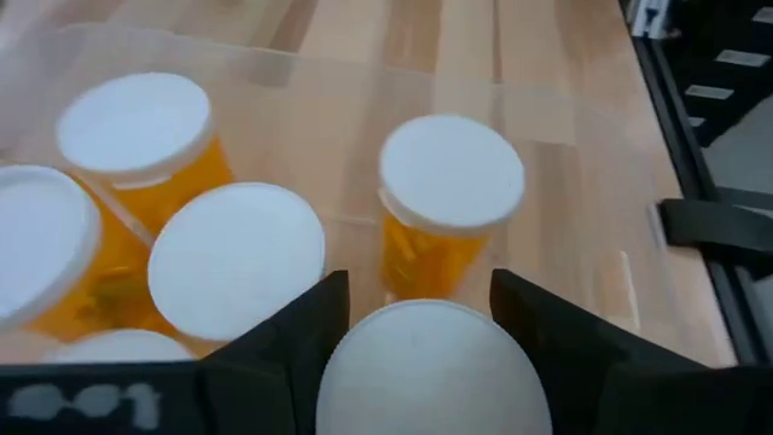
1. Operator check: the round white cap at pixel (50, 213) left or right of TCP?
left
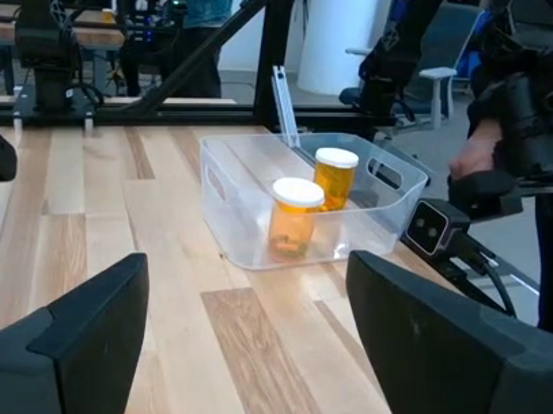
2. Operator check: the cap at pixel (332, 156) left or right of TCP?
right
